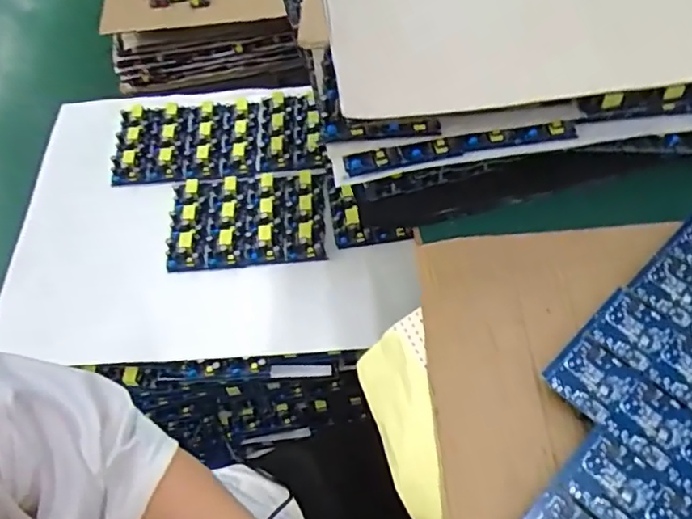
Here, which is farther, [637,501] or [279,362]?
[279,362]

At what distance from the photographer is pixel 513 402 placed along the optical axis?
40.3cm

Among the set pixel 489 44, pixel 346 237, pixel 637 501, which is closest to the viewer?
pixel 637 501

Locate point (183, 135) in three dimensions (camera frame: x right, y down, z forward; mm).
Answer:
(-223, -171, 807)

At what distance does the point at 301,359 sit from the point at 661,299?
1.238 ft

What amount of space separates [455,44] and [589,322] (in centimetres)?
33.7

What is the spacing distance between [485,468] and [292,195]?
0.456 m

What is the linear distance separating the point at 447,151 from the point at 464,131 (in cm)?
2.1

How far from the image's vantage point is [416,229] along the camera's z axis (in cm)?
49.7

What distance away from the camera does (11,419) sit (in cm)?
29.6

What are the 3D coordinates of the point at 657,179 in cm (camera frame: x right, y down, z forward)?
(26.5, -6.8, 49.8)

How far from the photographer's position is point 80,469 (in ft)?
1.104

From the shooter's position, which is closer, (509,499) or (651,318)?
(509,499)

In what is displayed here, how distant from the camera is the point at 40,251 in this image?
0.747 m

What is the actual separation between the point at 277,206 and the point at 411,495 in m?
0.422

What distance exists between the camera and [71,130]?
837mm

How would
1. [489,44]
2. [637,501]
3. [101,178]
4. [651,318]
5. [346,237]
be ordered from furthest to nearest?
1. [101,178]
2. [346,237]
3. [489,44]
4. [651,318]
5. [637,501]

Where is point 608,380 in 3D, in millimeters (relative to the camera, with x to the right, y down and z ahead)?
(175, 80, 390)

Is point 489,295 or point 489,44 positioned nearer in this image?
point 489,295

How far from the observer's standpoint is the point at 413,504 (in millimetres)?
401

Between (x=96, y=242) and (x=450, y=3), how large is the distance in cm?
50.7

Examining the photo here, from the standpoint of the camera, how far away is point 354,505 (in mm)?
558

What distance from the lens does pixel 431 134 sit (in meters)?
0.462
